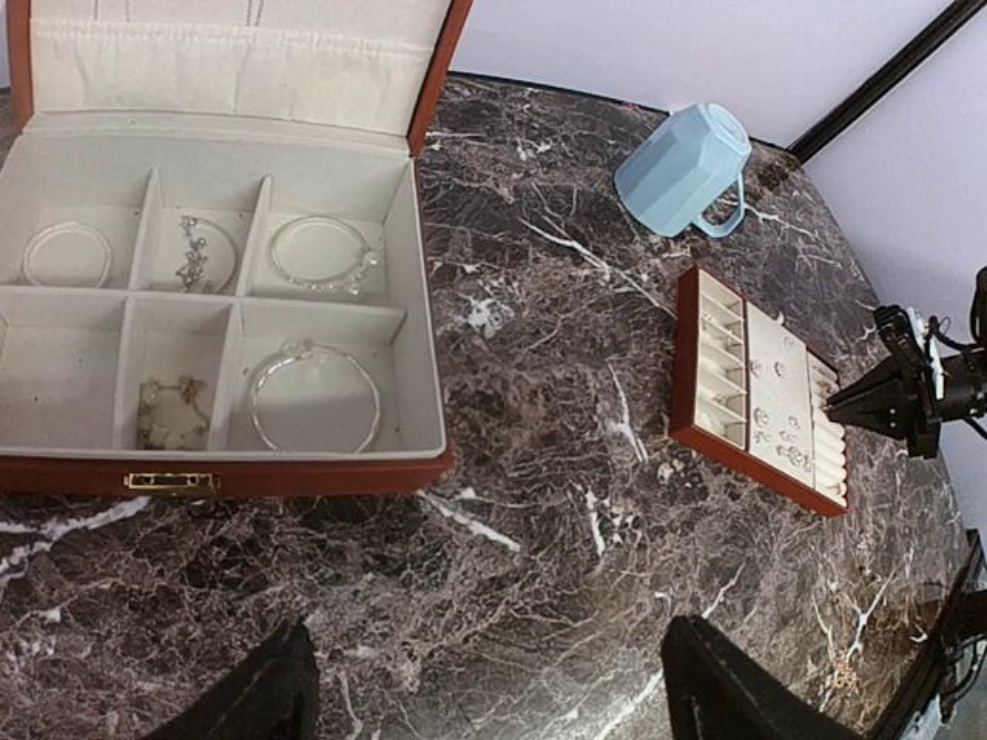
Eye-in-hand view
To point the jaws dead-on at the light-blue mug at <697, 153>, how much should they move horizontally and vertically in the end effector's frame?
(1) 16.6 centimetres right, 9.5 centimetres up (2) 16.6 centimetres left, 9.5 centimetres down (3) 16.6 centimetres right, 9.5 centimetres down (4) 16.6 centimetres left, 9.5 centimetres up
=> 1
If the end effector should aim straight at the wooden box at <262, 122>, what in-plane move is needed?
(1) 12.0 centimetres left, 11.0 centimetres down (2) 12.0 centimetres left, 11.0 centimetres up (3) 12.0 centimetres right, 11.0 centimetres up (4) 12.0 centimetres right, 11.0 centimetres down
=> 2
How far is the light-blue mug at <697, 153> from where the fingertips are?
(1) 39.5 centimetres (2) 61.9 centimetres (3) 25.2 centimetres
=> 1
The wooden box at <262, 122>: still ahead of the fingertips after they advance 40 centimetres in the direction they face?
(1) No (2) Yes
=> 1
